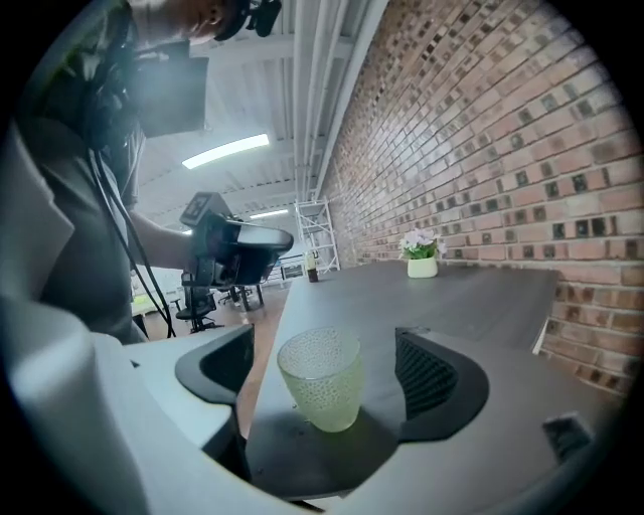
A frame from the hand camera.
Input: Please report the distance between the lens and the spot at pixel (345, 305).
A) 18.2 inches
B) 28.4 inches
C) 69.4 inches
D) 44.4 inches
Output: A)
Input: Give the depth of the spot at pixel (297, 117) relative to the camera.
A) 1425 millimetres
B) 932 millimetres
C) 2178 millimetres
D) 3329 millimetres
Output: A)
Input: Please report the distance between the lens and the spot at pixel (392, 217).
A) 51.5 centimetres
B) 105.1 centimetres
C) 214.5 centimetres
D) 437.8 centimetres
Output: B)
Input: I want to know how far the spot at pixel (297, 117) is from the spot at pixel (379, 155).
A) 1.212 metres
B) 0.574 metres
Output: A)
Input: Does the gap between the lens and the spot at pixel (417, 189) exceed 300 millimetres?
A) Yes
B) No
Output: A)
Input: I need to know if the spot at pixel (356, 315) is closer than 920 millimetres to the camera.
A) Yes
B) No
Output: A)
